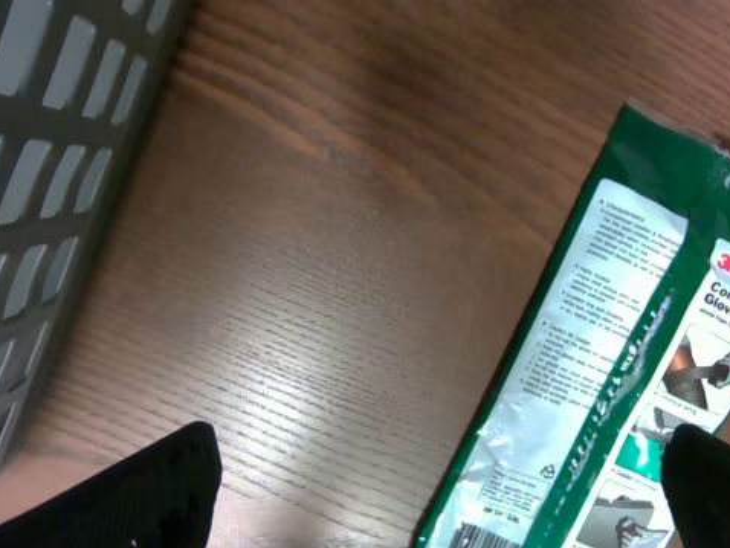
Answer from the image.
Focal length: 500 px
the teal pack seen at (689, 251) left or right of hand	right
distance from camera to the teal pack	25 centimeters
